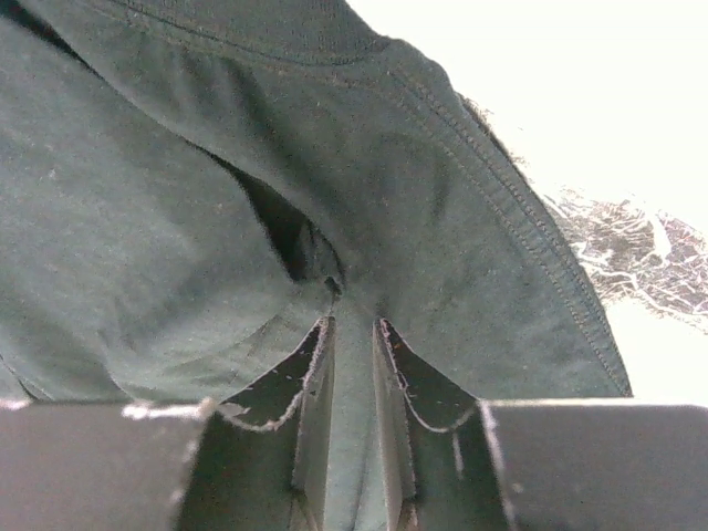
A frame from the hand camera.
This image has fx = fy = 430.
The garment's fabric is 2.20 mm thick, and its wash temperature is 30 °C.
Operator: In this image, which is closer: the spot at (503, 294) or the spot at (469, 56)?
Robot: The spot at (469, 56)
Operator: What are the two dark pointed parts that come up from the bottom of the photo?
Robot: The gripper's fingers
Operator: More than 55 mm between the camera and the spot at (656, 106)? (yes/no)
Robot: Yes
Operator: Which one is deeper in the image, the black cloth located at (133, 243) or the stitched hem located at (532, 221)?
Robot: The black cloth
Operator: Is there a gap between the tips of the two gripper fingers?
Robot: Yes, the two fingertips are apart.
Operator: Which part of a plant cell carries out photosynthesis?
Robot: The chloroplast
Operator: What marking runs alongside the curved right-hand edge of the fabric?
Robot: Lines of stitching run alongside that edge.
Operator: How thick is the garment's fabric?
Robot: 2.20 mm
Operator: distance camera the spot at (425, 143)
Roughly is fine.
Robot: 144 mm
